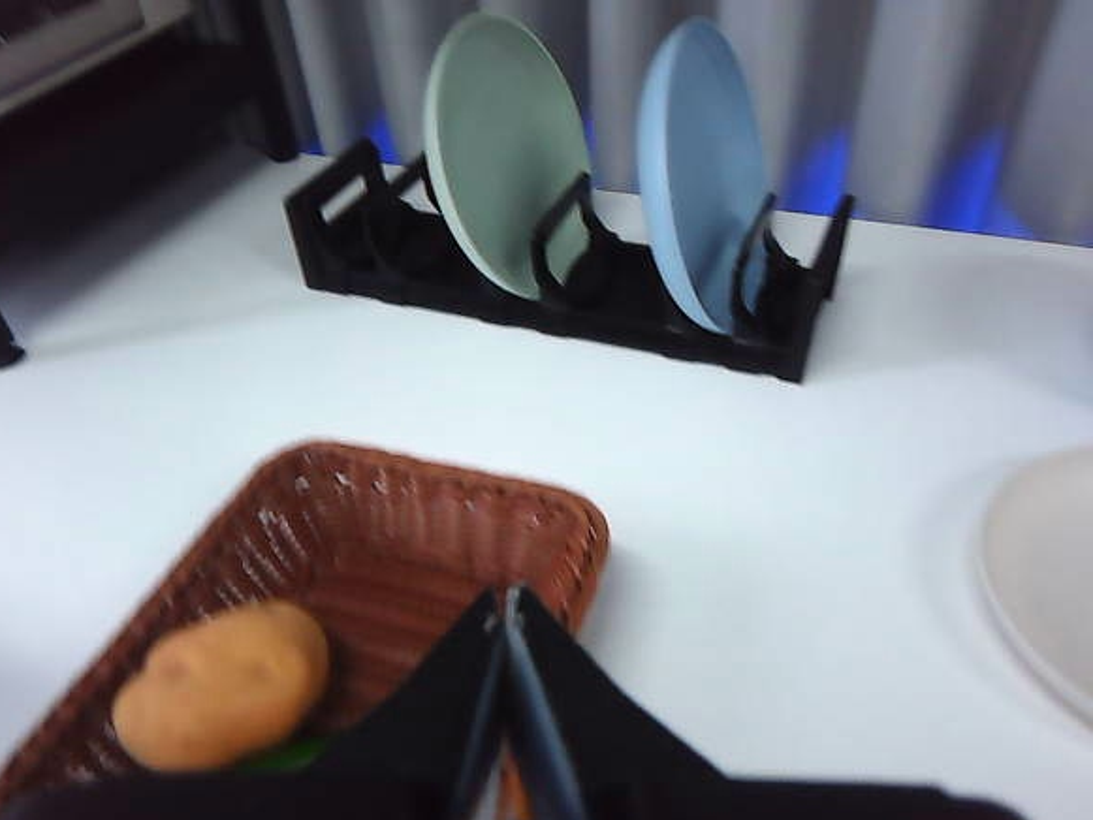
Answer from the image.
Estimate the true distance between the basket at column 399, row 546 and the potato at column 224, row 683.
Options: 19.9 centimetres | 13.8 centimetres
13.8 centimetres
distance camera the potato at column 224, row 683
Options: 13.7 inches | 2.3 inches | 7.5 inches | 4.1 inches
13.7 inches
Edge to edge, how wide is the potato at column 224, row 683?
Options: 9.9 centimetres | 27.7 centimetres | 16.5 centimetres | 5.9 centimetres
5.9 centimetres
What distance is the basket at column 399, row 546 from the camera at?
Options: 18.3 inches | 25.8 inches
18.3 inches
